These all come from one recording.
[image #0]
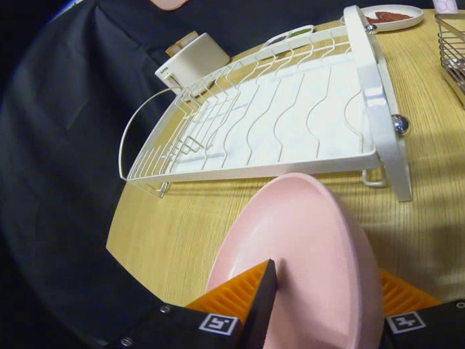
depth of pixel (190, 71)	531mm
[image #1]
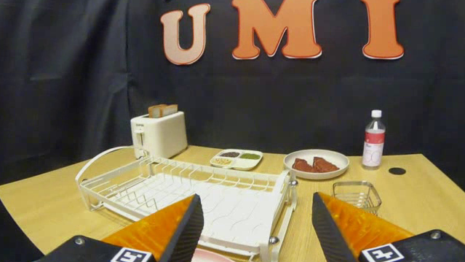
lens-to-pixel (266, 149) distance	933mm
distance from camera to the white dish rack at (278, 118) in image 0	286mm
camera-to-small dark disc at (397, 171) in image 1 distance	554mm
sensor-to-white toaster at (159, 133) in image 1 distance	749mm
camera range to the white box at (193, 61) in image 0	534mm
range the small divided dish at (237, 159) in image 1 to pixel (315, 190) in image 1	303mm
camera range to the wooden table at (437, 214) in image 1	310mm
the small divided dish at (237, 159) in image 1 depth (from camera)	774mm
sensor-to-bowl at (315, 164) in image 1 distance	673mm
